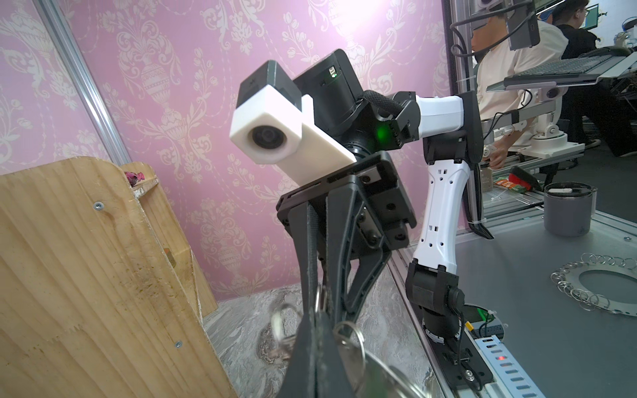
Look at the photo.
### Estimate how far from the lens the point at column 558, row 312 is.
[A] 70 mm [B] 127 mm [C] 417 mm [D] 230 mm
C

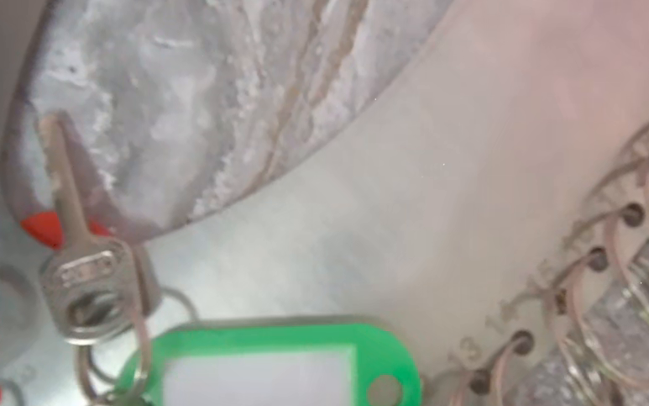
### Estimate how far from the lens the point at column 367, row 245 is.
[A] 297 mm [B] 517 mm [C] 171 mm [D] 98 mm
D

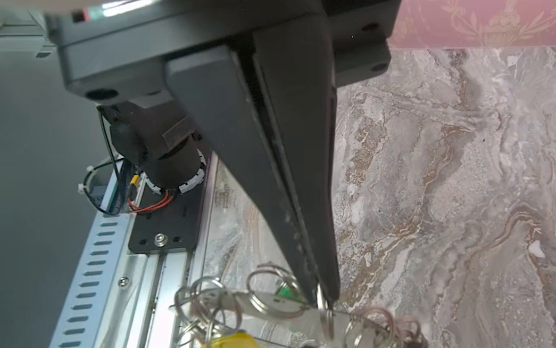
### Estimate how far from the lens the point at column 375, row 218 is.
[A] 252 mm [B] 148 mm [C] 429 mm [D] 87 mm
C

